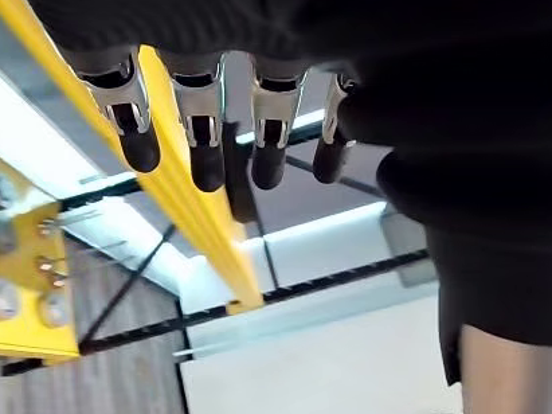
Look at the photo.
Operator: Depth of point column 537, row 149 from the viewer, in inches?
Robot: 2.6
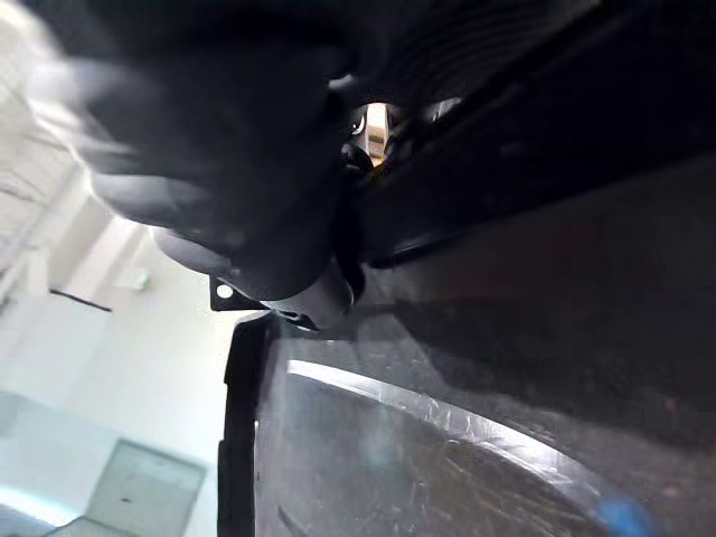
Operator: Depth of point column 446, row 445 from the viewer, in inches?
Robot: 3.8
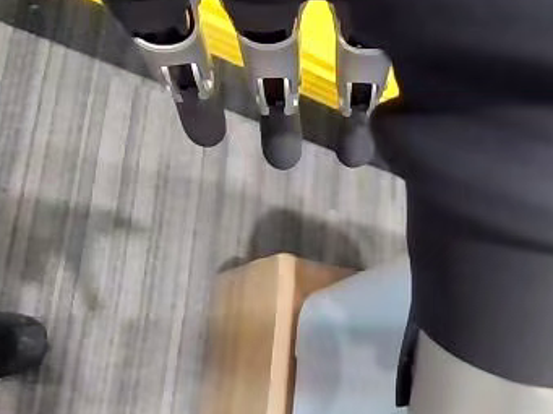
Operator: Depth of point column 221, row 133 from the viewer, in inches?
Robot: 7.5
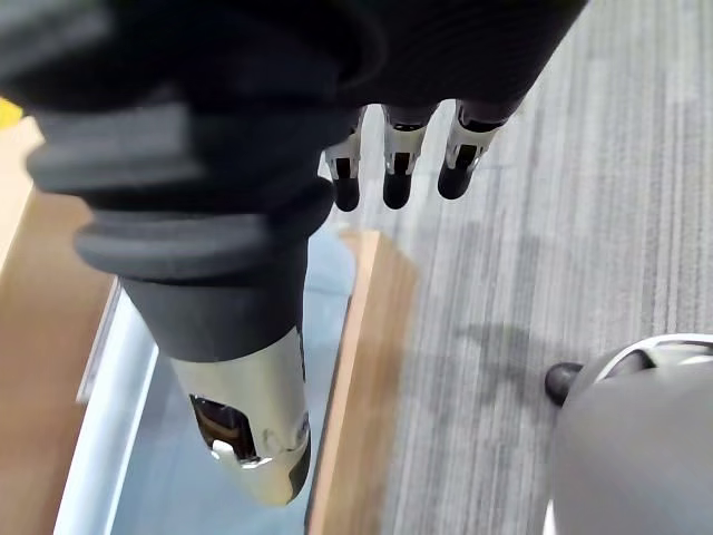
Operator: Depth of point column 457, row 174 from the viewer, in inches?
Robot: 5.7
